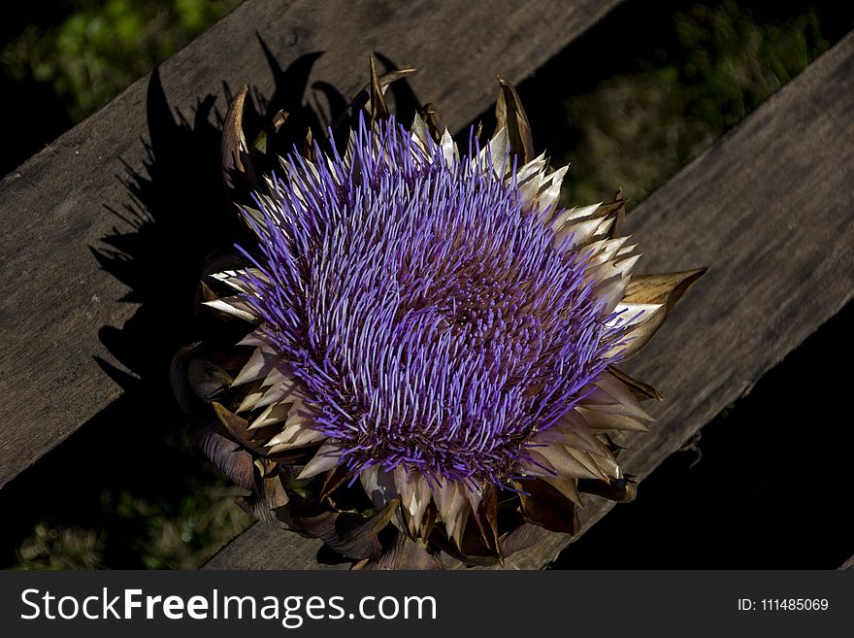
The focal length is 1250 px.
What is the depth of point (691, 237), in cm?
42.8
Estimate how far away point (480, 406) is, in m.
0.37
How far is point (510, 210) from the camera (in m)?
0.38
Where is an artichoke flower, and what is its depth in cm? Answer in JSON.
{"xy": [421, 338], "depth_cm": 37.3}
